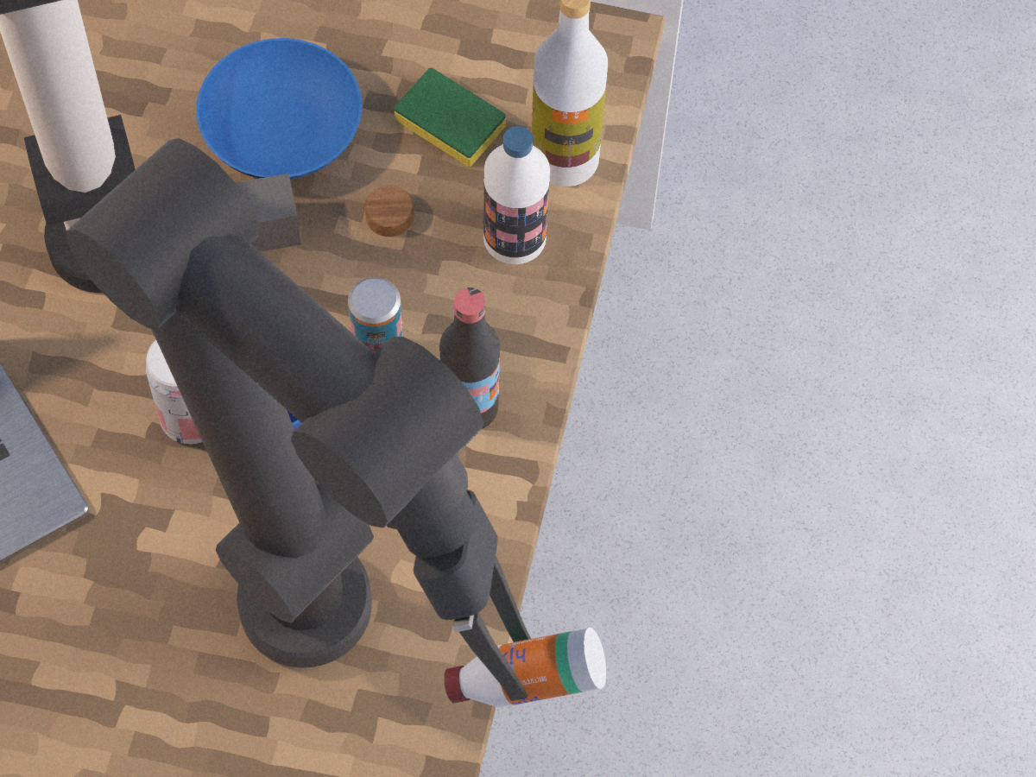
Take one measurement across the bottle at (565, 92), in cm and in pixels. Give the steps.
Actual size ≈ 7.4 cm
Edges: (532, 91), (604, 94)
Size in the image = √((604 − 532)² + (94 − 91)²) = 72 px
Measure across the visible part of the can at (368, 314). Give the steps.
Actual size ≈ 5.2 cm
Edges: (349, 316), (400, 312)
Size in the image = √((400 − 349)² + (316 − 312)²) = 51 px
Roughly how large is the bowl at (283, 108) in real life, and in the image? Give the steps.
Actual size ≈ 18.0 cm
Edges: (196, 108), (361, 108)
Size in the image = 361 − 196 = 165 px
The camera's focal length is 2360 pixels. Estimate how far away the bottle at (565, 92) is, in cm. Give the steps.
Distance from the camera = focal length × actual size / size in the image = 2360 × 7.4 / 72 = 242.6 cm
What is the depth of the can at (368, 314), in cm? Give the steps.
Distance from the camera = focal length × actual size / size in the image = 2360 × 5.2 / 51 = 240.6 cm
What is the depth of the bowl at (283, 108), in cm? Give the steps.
Distance from the camera = focal length × actual size / size in the image = 2360 × 18.0 / 165 = 257.5 cm
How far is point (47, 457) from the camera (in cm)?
241.9
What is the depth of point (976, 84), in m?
3.38
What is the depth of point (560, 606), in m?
3.02
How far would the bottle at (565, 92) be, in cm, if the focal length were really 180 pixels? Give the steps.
Distance from the camera = focal length × actual size / size in the image = 180 × 7.4 / 72 = 18.5 cm
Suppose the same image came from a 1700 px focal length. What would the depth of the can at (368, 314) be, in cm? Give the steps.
Distance from the camera = focal length × actual size / size in the image = 1700 × 5.2 / 51 = 173.3 cm
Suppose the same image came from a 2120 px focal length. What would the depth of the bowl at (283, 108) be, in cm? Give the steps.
Distance from the camera = focal length × actual size / size in the image = 2120 × 18.0 / 165 = 231.3 cm
